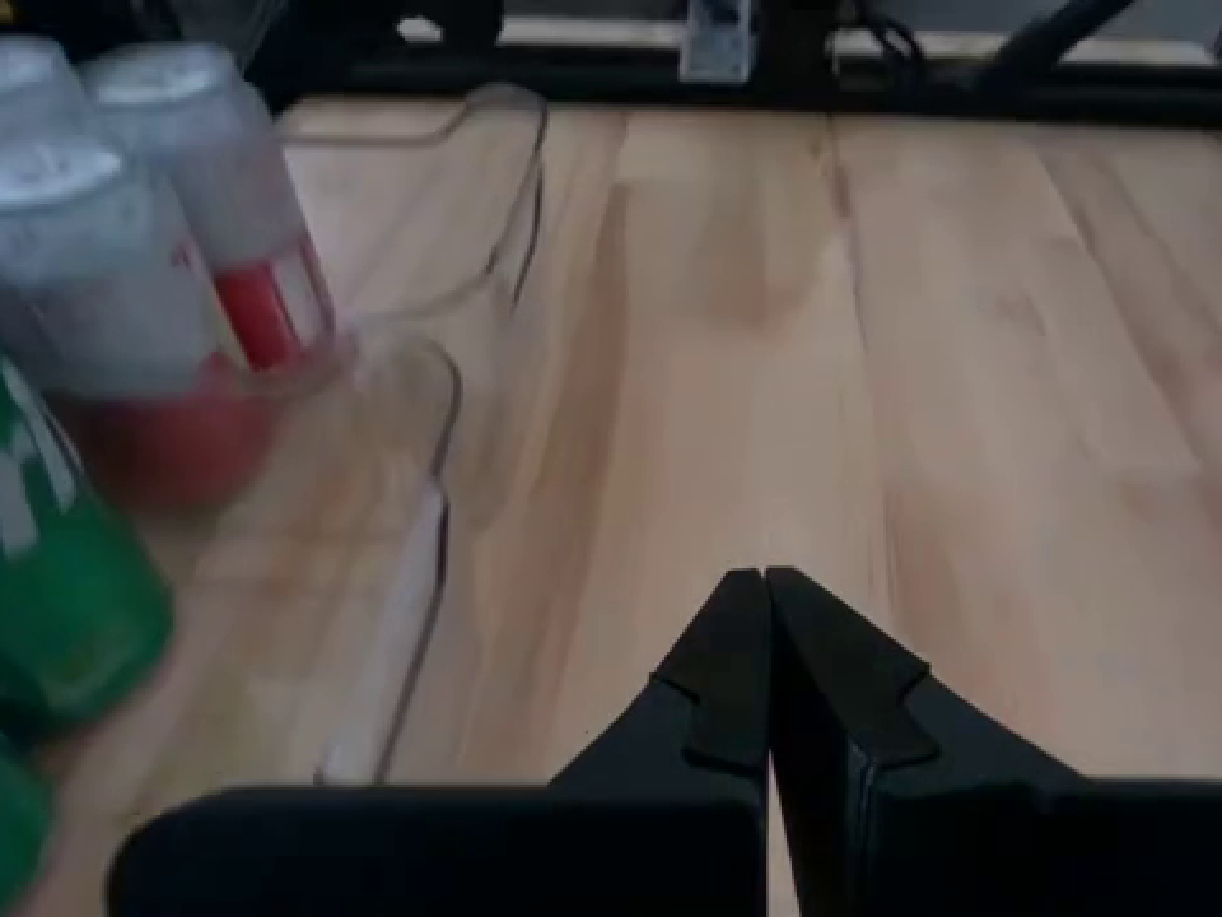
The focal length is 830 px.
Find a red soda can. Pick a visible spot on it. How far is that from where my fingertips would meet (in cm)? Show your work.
Where the fingertips would meet: at (752, 611), depth ≈ 11.0 cm
Red soda can: at (62, 225), depth ≈ 23.5 cm
Ahead = object depth − fingertip depth = 23.5 − 11.0 = 12.5 cm
Right of the fingertips ≈ -18.7 cm
Down from the fingertips ≈ -8.9 cm
Straight-line distance = √(ahead² + right² + down²) = √(12.5² + (-18.7)² + (-8.9)²) = 24.2 cm
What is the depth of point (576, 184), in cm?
51.4
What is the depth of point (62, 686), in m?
0.236
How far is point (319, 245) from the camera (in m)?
0.459
